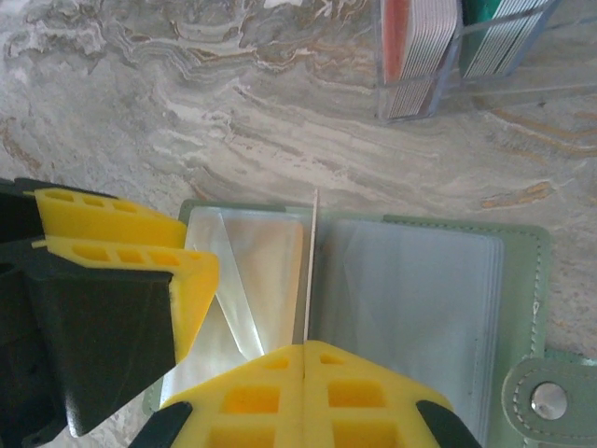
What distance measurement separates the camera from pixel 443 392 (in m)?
0.13

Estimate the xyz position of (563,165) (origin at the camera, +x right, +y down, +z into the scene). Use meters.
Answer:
(0.095, -0.021, 0.130)

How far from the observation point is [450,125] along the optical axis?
0.15m

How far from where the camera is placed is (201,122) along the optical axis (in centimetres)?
19.2

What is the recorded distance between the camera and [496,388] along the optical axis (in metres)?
0.12

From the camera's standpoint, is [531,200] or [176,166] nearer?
[531,200]

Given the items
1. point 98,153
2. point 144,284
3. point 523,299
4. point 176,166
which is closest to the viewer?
point 144,284

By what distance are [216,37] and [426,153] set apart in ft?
0.43

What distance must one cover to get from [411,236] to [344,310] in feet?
0.13

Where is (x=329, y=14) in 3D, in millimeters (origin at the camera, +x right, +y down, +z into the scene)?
(14, -101, 174)

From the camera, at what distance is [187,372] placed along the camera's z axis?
0.17 metres

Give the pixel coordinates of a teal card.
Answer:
(494, 11)

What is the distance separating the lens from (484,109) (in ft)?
0.47

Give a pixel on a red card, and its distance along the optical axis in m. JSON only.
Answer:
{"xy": [396, 37], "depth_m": 0.123}

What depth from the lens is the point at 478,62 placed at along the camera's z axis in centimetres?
11.1

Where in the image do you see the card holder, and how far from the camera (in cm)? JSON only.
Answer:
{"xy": [534, 271], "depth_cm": 12.8}

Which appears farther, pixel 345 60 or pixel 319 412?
pixel 345 60

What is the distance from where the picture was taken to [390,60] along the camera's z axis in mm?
133

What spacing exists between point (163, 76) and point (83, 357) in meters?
0.16
